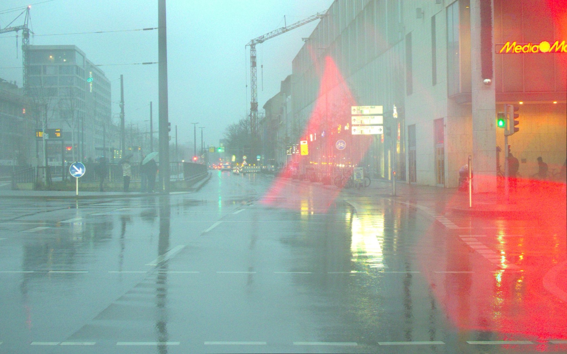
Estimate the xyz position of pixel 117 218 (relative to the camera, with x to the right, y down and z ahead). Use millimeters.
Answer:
(-6410, 1757, 39538)

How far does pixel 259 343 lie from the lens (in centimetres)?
822

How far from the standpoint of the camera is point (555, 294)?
36.9 ft

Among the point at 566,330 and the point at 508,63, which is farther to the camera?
the point at 508,63

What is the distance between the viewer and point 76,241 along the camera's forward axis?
39258 mm

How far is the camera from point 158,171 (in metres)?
44.5

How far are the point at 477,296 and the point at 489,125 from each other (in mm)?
7600

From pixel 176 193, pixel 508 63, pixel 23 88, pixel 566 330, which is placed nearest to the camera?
pixel 566 330

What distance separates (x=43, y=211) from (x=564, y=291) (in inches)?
1196

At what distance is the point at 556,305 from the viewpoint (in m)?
11.1

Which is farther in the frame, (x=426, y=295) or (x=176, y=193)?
(x=426, y=295)

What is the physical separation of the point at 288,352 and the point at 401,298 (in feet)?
162

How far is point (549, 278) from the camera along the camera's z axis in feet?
42.4

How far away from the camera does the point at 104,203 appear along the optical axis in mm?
39482

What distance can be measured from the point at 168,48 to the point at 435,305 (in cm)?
2129

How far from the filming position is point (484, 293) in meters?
45.1

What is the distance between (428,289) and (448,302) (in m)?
1.53

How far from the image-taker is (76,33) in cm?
3905

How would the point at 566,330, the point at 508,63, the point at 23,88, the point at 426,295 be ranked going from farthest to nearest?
the point at 426,295 > the point at 508,63 > the point at 23,88 > the point at 566,330

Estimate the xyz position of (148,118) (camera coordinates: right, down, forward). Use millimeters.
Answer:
(-5225, -2145, 39824)

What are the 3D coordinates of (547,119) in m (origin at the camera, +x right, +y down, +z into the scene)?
(13.43, -2.73, 51.07)

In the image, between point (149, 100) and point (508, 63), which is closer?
point (149, 100)

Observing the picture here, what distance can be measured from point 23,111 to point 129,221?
5.87m
